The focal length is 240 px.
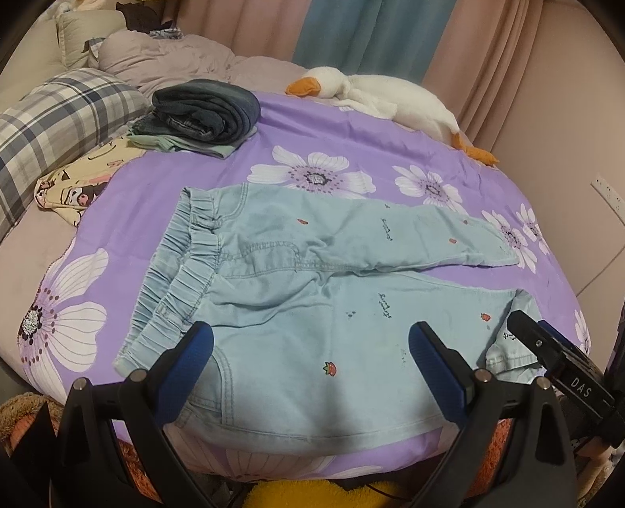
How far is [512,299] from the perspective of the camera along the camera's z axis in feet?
1.093

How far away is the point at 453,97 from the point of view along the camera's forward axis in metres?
1.138

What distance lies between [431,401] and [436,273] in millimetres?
197

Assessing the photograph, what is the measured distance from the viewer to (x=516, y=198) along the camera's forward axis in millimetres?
712

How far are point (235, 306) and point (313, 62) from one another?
139.7 centimetres

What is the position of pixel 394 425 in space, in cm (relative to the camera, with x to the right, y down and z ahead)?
(7.3, 15.3, 17.0)

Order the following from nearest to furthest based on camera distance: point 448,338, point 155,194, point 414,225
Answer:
1. point 448,338
2. point 155,194
3. point 414,225

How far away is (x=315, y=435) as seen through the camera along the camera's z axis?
0.151m

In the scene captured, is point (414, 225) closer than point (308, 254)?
No

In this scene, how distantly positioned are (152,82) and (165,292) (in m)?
0.729

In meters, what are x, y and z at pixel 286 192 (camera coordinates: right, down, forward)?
(-0.038, -0.090, 0.346)

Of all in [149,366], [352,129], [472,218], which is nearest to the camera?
[149,366]

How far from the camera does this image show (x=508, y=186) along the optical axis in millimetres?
725

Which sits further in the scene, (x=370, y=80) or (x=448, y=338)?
(x=370, y=80)

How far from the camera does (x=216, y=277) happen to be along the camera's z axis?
216 millimetres

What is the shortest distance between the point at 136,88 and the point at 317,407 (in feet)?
2.659

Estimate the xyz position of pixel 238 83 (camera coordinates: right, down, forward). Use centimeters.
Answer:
(-27.3, -62.7, 70.6)

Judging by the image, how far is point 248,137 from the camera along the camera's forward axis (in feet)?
1.565

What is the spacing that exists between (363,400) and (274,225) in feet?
0.704

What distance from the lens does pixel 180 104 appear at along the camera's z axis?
0.335 meters

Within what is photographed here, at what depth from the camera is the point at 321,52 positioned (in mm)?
1003

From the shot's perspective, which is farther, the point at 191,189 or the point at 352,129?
the point at 352,129

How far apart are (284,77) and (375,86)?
1.225 feet
